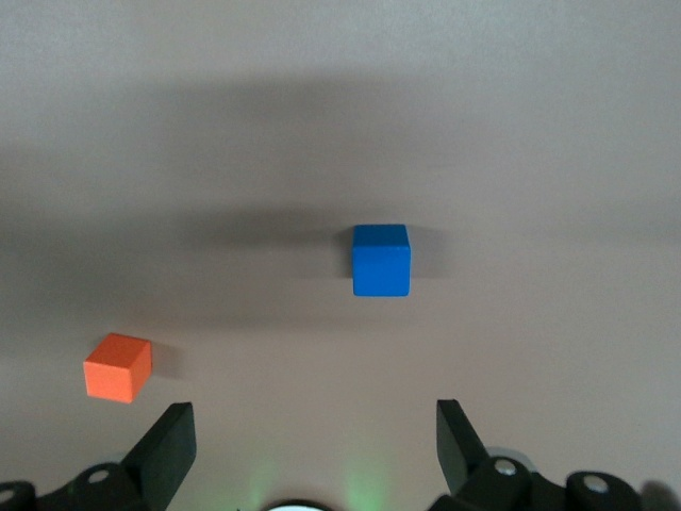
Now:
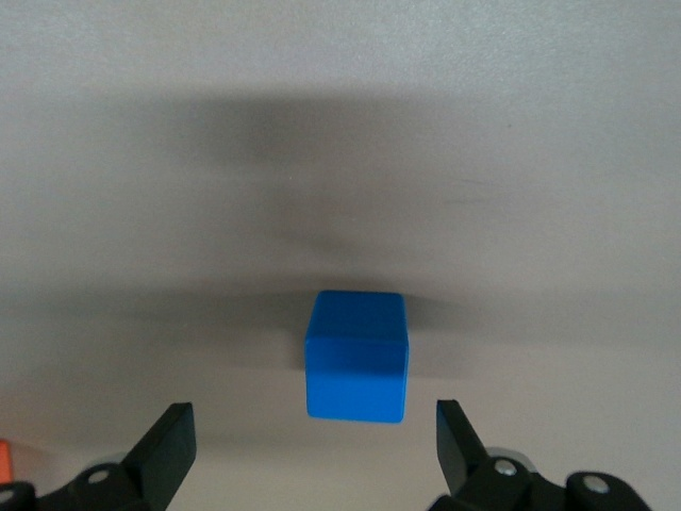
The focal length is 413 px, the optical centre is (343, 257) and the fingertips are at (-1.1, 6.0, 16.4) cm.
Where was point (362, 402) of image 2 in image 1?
[385, 284]
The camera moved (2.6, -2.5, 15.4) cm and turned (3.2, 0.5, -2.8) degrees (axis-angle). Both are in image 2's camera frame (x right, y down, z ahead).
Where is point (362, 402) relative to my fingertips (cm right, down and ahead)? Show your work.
Match in image 1: (385, 284)
Lens distortion: small
With the camera's turn undone = (385, 284) rotated by (-3.2, -0.5, 2.8) degrees = (380, 309)
Disparity in y = 309 - 402 = -93 px
Pixels from centre = 309 - 257 = 52 px
Depth = (focal length × move down - pixels from centre × move ahead) / disparity = (413 × (-2.5) - 52 × 15.4) / (-93) = (-1032.5 - 800.8) / (-93) = -1833.3 / (-93) = 19.7 cm
Right of the camera = (x - centre x) × depth / focal length = (362 - 343) × 19.7 / 413 = 0.9 cm
Down from the camera = (y - centre y) × depth / focal length = (402 - 257) × 19.7 / 413 = 6.9 cm
From the fingertips = (right, down, depth) - fingertips = (0.9, 6.9, 19.7) - (-1.1, 6.0, 16.4) = (2.0, 0.9, 3.3) cm
Between the fingers? no
